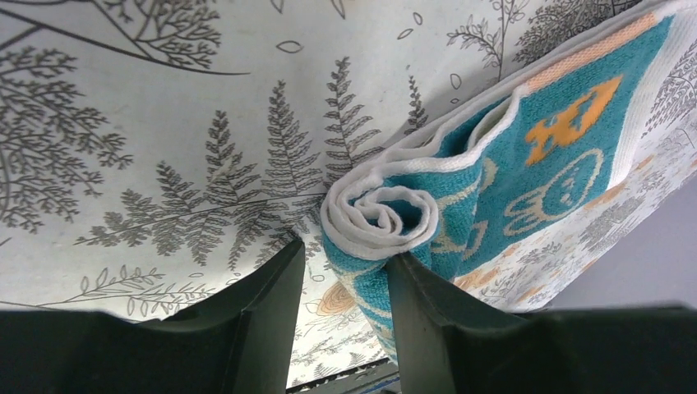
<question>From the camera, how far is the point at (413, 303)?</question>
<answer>8.7cm</answer>
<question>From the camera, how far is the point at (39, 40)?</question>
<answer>6.6cm</answer>
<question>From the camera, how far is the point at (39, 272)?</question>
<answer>9.7cm</answer>
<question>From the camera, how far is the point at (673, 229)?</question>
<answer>61.7cm</answer>
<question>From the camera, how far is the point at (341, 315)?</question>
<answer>22.2cm</answer>
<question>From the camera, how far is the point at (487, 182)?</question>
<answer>16.2cm</answer>
